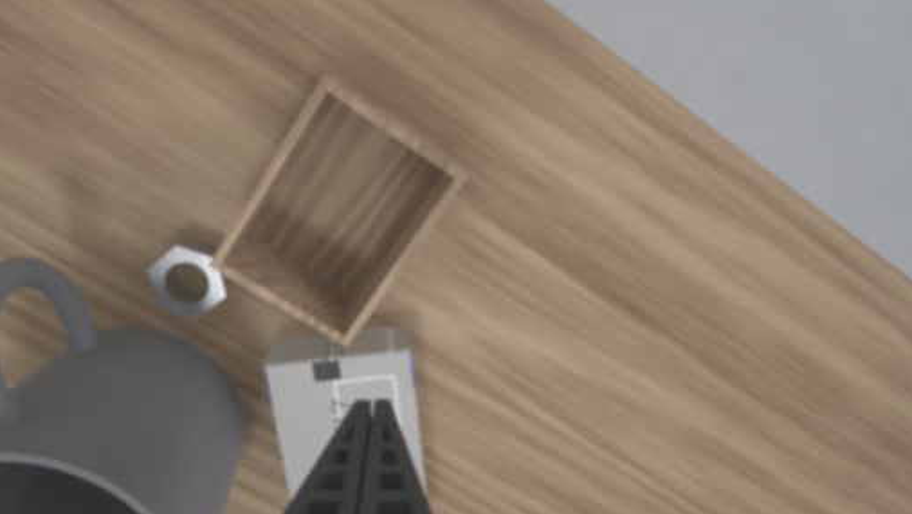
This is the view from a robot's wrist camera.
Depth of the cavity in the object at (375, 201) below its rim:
3.9 cm
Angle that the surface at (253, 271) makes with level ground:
89°
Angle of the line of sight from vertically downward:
19°
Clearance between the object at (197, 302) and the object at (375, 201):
0.9 cm
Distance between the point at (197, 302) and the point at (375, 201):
7.8 cm
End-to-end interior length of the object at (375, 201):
6.4 cm
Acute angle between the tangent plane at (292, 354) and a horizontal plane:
89°
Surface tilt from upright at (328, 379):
90°
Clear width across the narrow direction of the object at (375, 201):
4.7 cm
